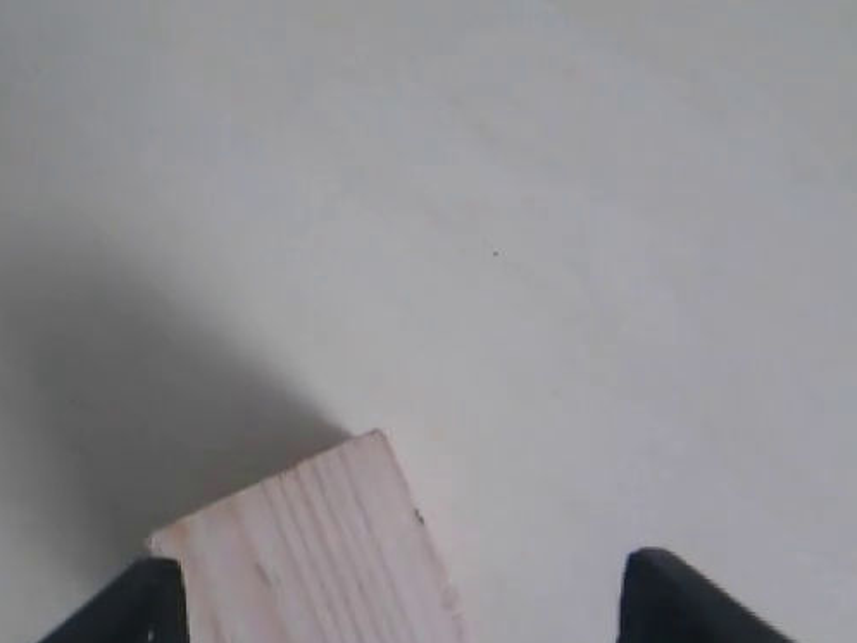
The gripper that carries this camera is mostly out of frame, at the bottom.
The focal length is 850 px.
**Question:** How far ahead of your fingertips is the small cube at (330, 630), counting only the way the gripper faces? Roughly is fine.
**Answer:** 0.03 metres

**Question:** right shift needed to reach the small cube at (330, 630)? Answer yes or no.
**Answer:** No

